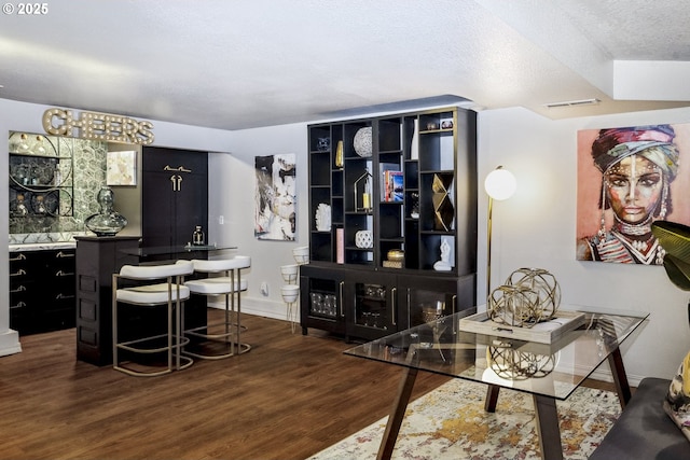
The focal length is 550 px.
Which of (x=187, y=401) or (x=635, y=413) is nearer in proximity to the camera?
(x=635, y=413)

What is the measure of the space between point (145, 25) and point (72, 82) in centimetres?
172

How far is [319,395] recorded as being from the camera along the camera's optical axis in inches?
151

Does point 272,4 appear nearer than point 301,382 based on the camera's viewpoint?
Yes

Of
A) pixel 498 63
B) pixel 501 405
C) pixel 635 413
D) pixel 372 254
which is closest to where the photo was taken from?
pixel 635 413

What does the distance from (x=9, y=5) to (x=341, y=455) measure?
2.75m

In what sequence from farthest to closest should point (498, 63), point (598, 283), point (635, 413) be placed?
point (598, 283) → point (498, 63) → point (635, 413)

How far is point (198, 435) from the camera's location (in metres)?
3.16

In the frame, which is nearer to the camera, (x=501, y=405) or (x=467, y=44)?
(x=467, y=44)

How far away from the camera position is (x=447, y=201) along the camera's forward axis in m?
4.85

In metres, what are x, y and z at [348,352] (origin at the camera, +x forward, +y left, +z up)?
(2.50, -0.02, -0.56)

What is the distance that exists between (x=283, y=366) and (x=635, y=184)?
308 centimetres

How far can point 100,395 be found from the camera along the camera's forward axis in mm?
3814

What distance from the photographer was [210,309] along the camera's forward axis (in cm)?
704

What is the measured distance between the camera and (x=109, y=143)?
692cm

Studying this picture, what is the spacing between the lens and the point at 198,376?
4.27 m

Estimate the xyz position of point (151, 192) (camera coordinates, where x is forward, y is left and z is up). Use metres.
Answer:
(6.55, 2.31, 0.45)

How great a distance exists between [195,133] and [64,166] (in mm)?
1627

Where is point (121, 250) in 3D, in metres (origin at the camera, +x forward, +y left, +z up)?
(4.59, 1.87, -0.17)

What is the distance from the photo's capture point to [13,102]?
193 inches

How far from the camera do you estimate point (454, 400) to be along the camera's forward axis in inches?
147

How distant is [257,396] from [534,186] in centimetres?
277

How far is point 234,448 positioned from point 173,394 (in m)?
1.05
